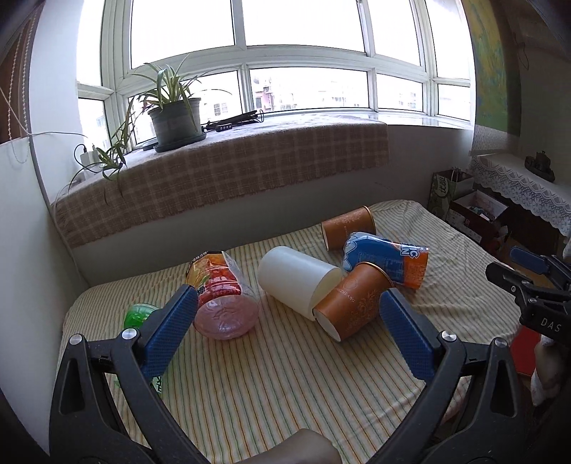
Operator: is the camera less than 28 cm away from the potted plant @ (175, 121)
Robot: no
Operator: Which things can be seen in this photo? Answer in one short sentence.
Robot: There are brown and white cup-like objects, a blue container, a red and pink object, a green object, a striped cover, a potted plant, windows and black gripper jaws.
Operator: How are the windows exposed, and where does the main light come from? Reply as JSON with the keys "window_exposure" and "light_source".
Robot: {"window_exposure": "overexposed", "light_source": "daylight through the windows"}
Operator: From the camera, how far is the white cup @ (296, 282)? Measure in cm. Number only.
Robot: 24.6
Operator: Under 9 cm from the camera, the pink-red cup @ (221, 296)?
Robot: no
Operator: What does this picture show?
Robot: A robot gripper's black jaws reach over a surface with a striped cover, where several cup-like and cylindrical objects lie in front of a wide bank of windows.
